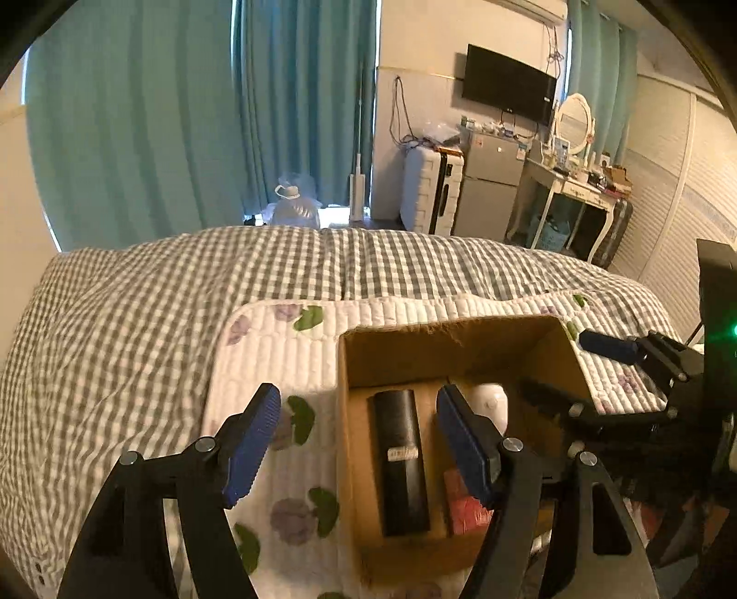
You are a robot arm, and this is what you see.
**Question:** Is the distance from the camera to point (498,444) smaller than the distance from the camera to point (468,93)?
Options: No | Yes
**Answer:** Yes

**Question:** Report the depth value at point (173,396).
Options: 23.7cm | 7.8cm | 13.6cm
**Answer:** 23.7cm

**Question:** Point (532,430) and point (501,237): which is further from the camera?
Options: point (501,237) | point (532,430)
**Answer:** point (501,237)

